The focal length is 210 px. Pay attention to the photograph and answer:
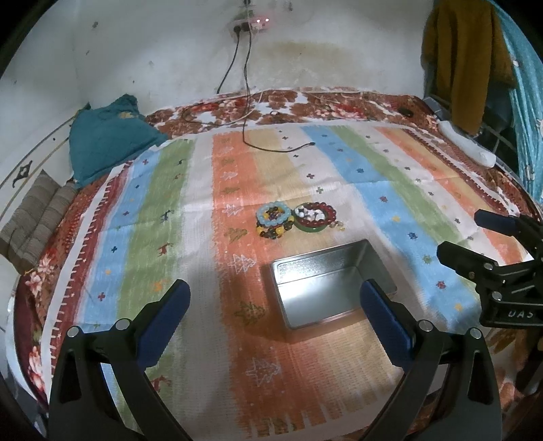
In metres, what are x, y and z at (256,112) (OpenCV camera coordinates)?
(-0.079, -0.474, 0.795)

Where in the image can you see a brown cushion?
(37, 217)

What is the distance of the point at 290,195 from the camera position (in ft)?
1.416

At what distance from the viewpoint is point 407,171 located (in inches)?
20.13

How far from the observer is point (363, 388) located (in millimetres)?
171

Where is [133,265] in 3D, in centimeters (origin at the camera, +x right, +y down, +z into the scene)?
(-25.6, 7.4, 30.9)

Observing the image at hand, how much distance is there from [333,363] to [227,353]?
13.0 centimetres

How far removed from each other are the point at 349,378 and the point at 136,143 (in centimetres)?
87.1

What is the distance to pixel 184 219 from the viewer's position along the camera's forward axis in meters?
0.382

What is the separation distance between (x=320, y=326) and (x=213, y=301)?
0.148 meters

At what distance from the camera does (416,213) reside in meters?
0.394

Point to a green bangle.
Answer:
[315, 217]

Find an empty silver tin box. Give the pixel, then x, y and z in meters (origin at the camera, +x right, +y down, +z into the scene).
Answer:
(331,283), at (0.081, 0.086, 0.286)

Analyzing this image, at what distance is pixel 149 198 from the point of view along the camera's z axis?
1.443 feet

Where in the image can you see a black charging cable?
(273,150)

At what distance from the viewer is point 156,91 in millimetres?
771

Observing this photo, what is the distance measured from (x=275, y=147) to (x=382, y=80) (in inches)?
37.31

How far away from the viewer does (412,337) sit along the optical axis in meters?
0.057

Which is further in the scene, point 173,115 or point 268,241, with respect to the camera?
point 173,115

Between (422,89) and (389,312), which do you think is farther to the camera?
(422,89)

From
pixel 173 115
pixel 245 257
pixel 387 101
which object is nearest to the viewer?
pixel 245 257

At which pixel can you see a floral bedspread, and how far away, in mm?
[339, 105], 846 mm

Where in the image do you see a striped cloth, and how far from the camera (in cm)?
(390, 190), 44.3 cm
